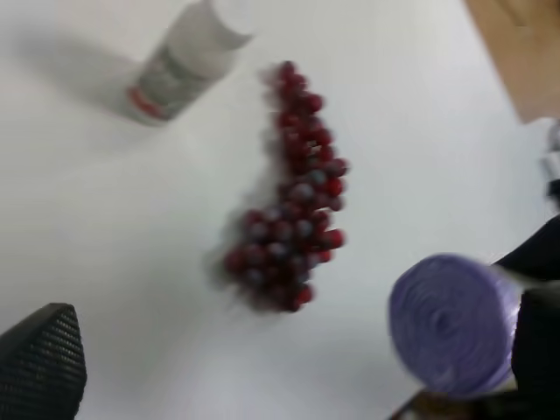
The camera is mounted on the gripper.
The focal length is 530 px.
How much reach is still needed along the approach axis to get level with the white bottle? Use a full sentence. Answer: In the gripper's forward direction, the gap from the tips to the white bottle measures 0.291 m.
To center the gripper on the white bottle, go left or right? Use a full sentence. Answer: Compared with the jaws, the white bottle is off to the left.
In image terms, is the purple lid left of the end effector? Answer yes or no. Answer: no
